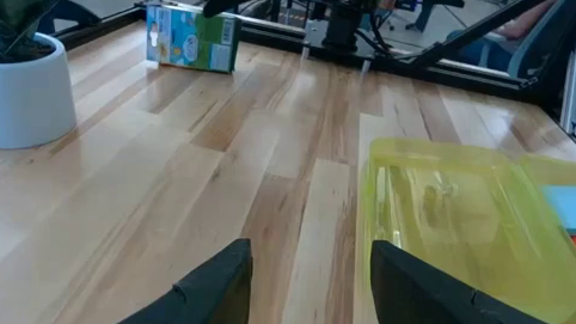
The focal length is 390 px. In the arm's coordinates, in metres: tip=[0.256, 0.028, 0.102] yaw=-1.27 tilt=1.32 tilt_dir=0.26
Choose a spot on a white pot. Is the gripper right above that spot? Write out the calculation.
White pot: pixel (7, 99)
Going straight down, the gripper lands: below the picture
Gap right in the picture ≈ -0.221 m
Gap up in the picture ≈ 0.214 m
Picture right, in the arm's axes = (cos(yaw), sin(yaw)) = (cos(-1.27), sin(-1.27)) = (0.296, -0.955)
Picture up, in the arm's axes = (-sin(yaw), cos(yaw)) = (0.955, 0.296)
Move = gap right × picture right + gap up × picture up = -0.221 × (0.296, -0.955) + 0.214 × (0.955, 0.296) = (0.139, 0.274) m
Goal = tip + move = (0.256, 0.028) + (0.139, 0.274) = (0.395, 0.302) m
Length of the move = √(0.139² + 0.274²) = 0.307 m
Lined up (within 0.02 m)? 0.307 ≥ 0.02, so no
